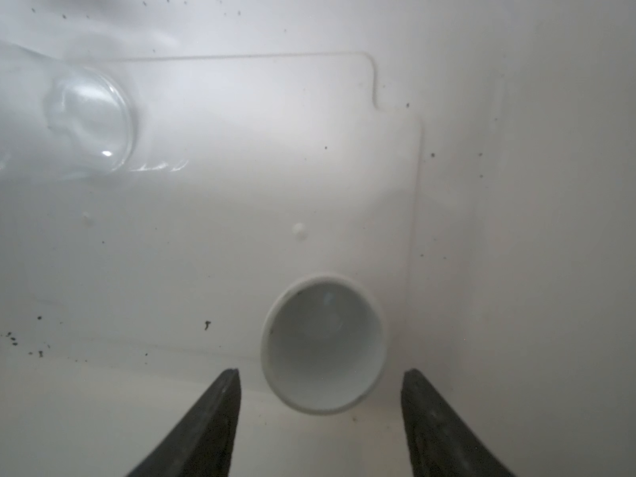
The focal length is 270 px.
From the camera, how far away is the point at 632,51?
0.085 meters

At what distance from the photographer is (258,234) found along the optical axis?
122 millimetres

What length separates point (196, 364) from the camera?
151 millimetres

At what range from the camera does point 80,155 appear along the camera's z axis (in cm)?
12.5

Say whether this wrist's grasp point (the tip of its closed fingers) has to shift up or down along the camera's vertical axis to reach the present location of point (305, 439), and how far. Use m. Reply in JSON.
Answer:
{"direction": "down", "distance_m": 0.061}

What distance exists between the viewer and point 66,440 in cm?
19.3

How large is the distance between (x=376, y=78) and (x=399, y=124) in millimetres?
18

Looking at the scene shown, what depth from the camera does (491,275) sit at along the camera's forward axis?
0.376 feet

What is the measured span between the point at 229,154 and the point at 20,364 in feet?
0.658

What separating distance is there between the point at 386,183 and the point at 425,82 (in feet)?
0.121

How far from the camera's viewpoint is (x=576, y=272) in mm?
109

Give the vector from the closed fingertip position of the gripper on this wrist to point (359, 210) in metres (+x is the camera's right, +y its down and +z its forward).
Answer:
(0.017, -0.059, 0.017)

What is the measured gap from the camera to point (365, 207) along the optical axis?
112 mm

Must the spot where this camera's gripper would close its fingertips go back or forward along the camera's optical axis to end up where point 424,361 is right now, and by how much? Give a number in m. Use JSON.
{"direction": "forward", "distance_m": 0.036}

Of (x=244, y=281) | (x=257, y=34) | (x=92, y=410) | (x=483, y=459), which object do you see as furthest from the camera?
(x=92, y=410)

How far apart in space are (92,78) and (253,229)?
91 millimetres

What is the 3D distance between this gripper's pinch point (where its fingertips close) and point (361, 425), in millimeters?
76

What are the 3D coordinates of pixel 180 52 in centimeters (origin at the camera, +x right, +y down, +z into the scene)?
(-5.5, -7.0, 10.6)

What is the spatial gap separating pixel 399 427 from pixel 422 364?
0.132 feet

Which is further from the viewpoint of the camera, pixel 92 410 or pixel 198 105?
pixel 92 410

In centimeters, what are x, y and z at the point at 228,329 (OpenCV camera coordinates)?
(-4.6, 4.4, 14.1)

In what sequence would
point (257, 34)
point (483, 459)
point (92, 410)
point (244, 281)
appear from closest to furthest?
point (483, 459), point (257, 34), point (244, 281), point (92, 410)

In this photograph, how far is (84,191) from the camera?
0.130 m

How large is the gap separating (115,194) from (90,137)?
0.025 metres

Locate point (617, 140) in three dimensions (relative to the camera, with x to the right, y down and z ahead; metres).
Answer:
(0.106, -0.033, 0.092)

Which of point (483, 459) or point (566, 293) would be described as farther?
point (566, 293)

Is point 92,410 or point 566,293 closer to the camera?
point 566,293
